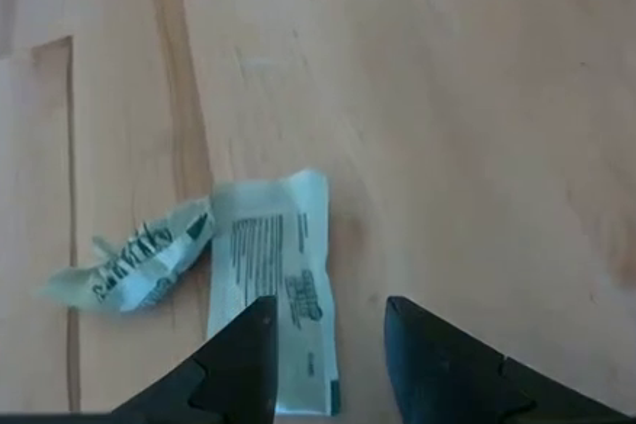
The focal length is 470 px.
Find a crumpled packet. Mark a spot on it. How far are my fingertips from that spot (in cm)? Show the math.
Where the fingertips would meet: pixel (333, 317), depth ~ 11.0 cm
Crumpled packet: pixel (131, 265), depth ~ 11.8 cm
Ahead = object depth - fingertip depth = 11.8 - 11.0 = 0.8 cm
Right of the fingertips ~ -5.0 cm
Down from the fingertips ~ -1.2 cm
Total distance = sqrt(ahead**2 + right**2 + down**2) = sqrt(0.8**2 + (-5.0)**2 + (-1.2)**2) = 5.2 cm
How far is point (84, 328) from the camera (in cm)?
12.3
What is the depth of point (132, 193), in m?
0.138
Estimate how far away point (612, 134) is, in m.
0.120
